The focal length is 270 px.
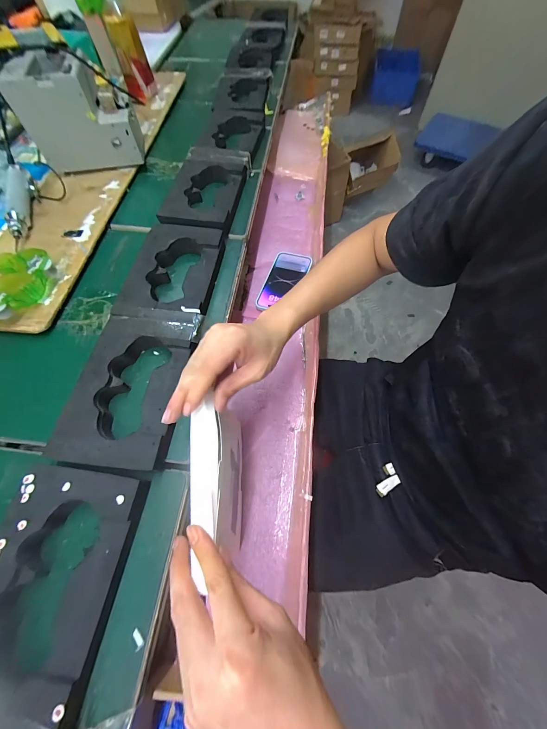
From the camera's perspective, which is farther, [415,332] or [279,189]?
[415,332]

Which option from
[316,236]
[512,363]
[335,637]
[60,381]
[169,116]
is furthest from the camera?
[335,637]

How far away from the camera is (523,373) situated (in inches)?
7.94

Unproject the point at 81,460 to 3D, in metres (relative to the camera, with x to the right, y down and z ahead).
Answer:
(-0.212, 0.106, 0.297)

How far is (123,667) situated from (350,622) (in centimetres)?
84.7

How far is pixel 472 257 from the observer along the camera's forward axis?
0.231 meters

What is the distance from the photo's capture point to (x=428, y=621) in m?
0.803

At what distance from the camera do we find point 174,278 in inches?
18.09

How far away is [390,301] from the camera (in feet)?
4.361

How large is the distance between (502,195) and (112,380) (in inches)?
16.77

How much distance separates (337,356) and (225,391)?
1.013 m

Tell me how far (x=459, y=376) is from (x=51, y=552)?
464 mm

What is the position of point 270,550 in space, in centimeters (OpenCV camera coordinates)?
(-0.5, 25.3, 36.3)

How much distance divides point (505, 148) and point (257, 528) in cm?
47.0

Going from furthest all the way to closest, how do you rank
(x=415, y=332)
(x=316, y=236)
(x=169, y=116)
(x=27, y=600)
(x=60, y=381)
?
(x=415, y=332), (x=169, y=116), (x=316, y=236), (x=60, y=381), (x=27, y=600)

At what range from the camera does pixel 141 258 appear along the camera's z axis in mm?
434

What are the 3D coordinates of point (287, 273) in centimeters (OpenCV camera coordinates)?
(2.9, -19.4, 57.5)

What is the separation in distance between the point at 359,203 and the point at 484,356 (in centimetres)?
180.2

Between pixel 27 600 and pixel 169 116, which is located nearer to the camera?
pixel 27 600

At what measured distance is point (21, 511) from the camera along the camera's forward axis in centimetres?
27.6

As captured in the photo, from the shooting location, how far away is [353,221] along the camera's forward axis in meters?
1.715

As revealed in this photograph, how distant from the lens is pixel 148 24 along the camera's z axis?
95.7 centimetres

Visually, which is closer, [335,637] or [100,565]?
[100,565]
